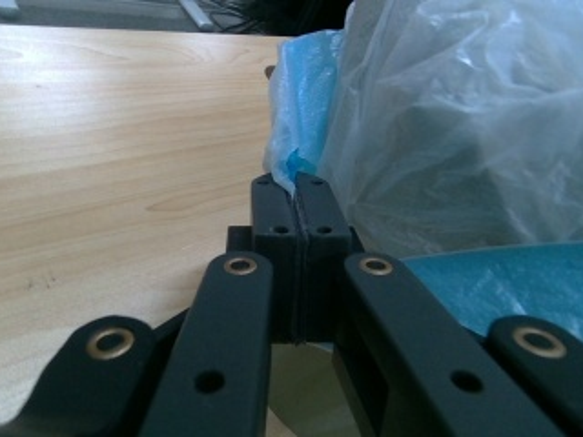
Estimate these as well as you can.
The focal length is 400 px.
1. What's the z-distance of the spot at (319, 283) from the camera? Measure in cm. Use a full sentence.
The spot at (319, 283) has a depth from the camera of 9.0 cm.
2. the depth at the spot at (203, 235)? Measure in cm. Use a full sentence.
The z-distance from the camera to the spot at (203, 235) is 26.7 cm.
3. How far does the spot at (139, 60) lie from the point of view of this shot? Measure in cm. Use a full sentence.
Along the camera's viewing axis, the spot at (139, 60) is 35.4 cm out.
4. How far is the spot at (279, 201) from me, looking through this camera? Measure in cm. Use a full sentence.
The depth at the spot at (279, 201) is 10.3 cm.
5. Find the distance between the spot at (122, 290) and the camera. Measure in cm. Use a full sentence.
The spot at (122, 290) is at a depth of 21.9 cm.
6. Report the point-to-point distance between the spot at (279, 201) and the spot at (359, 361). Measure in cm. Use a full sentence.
The estimated distance from the spot at (359, 361) to the spot at (279, 201) is 4.4 cm.
